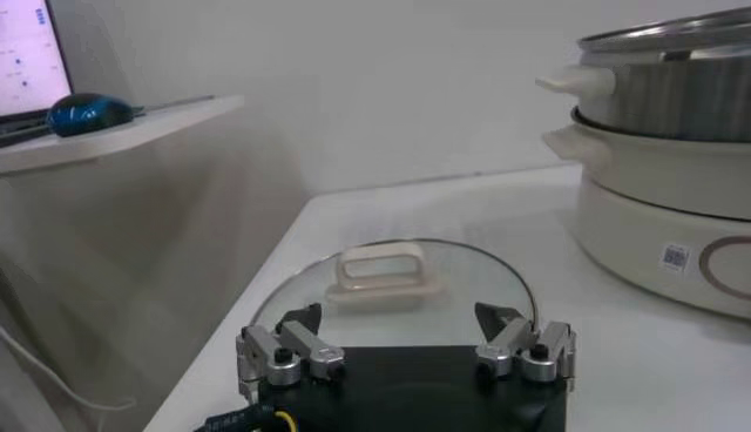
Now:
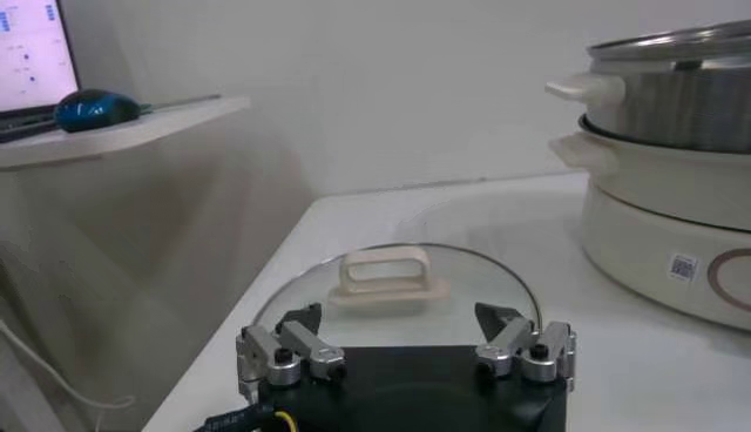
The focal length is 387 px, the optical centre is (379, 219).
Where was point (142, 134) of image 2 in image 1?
[137, 136]
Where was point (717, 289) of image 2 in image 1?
[709, 277]
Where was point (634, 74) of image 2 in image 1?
[623, 65]
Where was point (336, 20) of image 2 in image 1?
[328, 17]
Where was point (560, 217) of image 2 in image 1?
[555, 210]
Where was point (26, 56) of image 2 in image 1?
[18, 61]
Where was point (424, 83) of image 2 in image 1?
[417, 79]
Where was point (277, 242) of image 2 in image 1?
[275, 241]
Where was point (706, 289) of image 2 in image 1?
[699, 277]
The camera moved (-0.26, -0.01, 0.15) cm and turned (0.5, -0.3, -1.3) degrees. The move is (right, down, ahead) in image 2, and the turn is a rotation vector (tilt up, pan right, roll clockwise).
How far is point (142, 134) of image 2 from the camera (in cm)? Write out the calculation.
In image 1: (137, 136)
Lens distortion: small
With the camera's turn undone = (137, 136) rotated by (-0.5, 0.3, 1.3) degrees = (142, 134)
Shift in x = 142 - 142 = 0 px, too small to triangulate
Depth by eye: about 36.6 cm
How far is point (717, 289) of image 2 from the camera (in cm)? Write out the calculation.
In image 1: (709, 277)
Lens distortion: small
With the camera's turn undone = (709, 277) rotated by (-0.5, 0.3, 1.3) degrees = (712, 288)
Shift in x = 712 - 717 = -5 px, too small to triangulate
Depth by eye: about 29.0 cm
